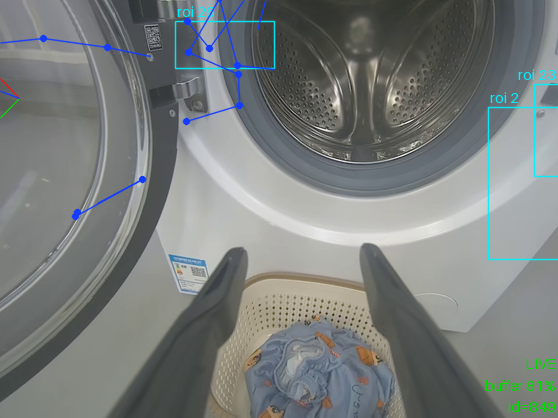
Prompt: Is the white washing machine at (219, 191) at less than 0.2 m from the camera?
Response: No

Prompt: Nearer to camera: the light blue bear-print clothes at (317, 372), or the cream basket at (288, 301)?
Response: The light blue bear-print clothes

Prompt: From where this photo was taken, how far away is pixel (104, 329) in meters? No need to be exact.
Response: About 0.53 m

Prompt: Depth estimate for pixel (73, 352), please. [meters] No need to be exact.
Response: About 0.50 m

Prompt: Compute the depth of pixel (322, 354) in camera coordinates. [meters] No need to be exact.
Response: About 0.40 m

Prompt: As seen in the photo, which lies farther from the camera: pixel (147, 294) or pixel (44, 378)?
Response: Pixel (147, 294)

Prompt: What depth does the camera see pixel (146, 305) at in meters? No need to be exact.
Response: About 0.57 m

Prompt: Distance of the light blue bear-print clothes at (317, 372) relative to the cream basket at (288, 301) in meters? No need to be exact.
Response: About 0.13 m

